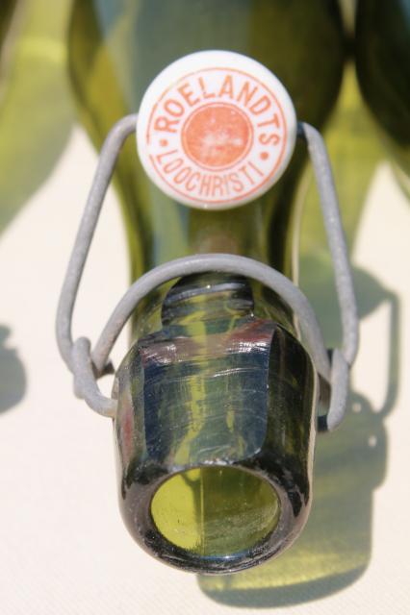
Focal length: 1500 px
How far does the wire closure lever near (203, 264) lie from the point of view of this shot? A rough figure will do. 21 centimetres
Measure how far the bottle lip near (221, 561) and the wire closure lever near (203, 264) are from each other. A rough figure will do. 4 centimetres
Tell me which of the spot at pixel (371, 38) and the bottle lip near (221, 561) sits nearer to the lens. The bottle lip near (221, 561)
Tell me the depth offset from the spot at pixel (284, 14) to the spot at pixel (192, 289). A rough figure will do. -4 centimetres
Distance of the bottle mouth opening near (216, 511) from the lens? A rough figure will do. 21 centimetres
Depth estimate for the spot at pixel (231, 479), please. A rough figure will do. 21 centimetres
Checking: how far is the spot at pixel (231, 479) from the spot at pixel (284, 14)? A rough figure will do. 9 centimetres
